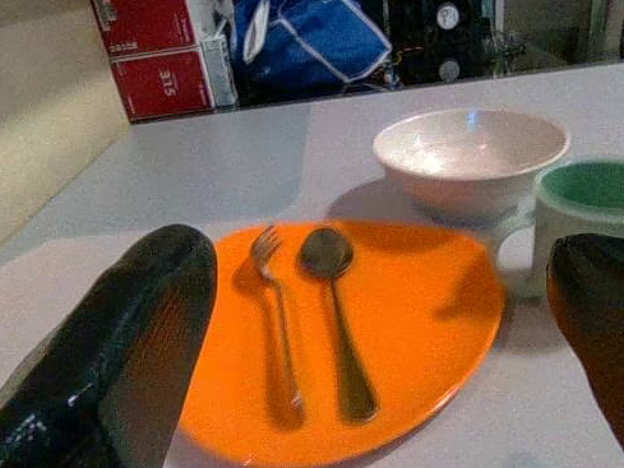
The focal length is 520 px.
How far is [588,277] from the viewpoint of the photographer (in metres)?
0.086

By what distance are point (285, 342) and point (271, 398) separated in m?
0.038

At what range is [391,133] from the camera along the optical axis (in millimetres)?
446

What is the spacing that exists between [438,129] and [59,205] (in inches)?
16.09

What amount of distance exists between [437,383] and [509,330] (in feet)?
0.181

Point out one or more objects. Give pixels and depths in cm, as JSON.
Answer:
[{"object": "orange plate", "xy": [417, 293], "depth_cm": 31.9}]

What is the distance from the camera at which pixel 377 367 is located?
27.4 cm

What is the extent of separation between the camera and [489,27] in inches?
41.26

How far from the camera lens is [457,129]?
17.64 inches

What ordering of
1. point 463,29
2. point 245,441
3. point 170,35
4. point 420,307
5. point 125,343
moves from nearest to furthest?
point 125,343, point 245,441, point 420,307, point 170,35, point 463,29

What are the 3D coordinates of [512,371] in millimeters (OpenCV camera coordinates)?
(100, 69, 256)

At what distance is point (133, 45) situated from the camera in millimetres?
830

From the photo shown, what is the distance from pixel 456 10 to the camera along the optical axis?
99.4 cm

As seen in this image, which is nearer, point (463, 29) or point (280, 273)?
point (280, 273)

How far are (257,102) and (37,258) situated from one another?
0.528 metres

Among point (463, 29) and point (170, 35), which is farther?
point (463, 29)

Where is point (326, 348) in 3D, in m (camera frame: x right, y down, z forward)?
(0.008, 0.064, 0.293)

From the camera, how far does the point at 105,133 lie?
0.806 meters
